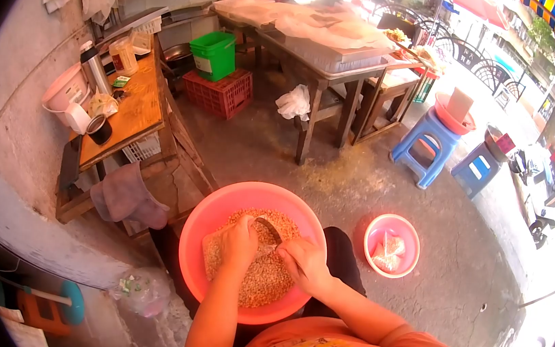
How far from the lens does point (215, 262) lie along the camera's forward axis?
1.380 ft

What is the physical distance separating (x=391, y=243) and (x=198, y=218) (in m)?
0.86

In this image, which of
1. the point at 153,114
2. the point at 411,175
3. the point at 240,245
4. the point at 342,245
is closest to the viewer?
the point at 240,245

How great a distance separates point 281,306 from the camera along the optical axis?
15.39 inches

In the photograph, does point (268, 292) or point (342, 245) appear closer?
point (268, 292)

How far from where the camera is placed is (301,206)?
48.0 cm

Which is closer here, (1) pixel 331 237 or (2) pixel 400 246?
(1) pixel 331 237

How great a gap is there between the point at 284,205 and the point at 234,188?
130 mm

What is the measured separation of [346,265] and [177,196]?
878 millimetres

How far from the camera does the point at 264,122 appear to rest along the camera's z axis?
1313mm

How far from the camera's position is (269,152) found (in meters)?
1.19

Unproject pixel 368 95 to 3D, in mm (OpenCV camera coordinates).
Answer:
(513, -445, 1049)

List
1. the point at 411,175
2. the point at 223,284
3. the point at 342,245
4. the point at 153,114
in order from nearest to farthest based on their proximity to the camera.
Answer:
the point at 223,284
the point at 153,114
the point at 342,245
the point at 411,175

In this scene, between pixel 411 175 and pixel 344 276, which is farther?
pixel 411 175

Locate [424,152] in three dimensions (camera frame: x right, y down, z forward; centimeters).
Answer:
(111.7, -15.8, 130.2)

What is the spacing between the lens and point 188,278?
37.6 cm

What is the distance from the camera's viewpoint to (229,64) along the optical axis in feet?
3.84

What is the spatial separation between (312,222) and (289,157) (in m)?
0.75

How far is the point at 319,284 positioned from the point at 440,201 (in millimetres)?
1243

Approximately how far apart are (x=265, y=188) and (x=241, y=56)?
1909mm

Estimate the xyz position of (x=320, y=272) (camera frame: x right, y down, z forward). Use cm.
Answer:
(7.3, 16.9, 32.6)

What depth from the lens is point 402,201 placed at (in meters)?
1.05

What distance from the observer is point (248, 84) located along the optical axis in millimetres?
1305
